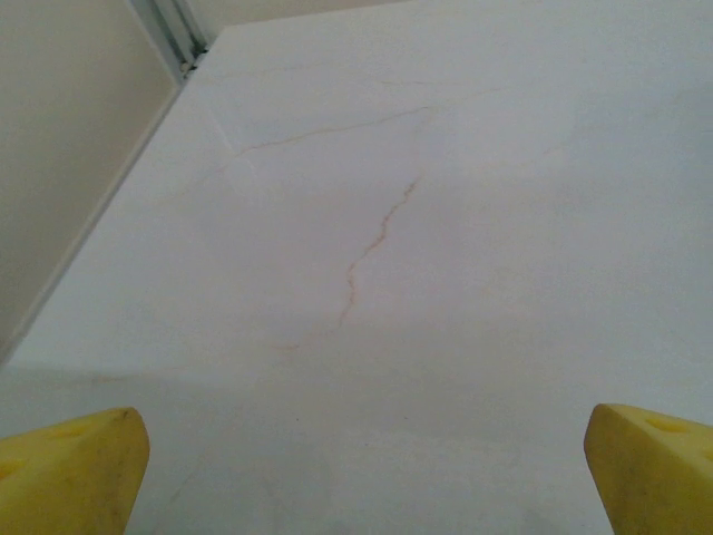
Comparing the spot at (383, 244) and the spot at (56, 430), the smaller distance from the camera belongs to the spot at (56, 430).
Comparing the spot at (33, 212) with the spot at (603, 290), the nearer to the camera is the spot at (603, 290).
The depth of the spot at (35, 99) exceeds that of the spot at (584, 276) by twelve centimetres.
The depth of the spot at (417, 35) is thirty-four centimetres.
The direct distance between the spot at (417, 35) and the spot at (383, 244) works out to twenty centimetres.
